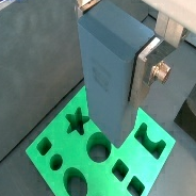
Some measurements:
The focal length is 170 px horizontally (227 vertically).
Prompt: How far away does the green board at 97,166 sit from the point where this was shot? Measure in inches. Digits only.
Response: 13.1

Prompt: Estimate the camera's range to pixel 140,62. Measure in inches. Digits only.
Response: 4.2

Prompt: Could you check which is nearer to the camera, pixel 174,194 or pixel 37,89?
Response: pixel 174,194

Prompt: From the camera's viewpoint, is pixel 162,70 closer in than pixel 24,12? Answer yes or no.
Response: yes

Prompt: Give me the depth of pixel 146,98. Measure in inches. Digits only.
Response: 18.3

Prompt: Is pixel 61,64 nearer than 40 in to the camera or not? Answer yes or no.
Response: yes

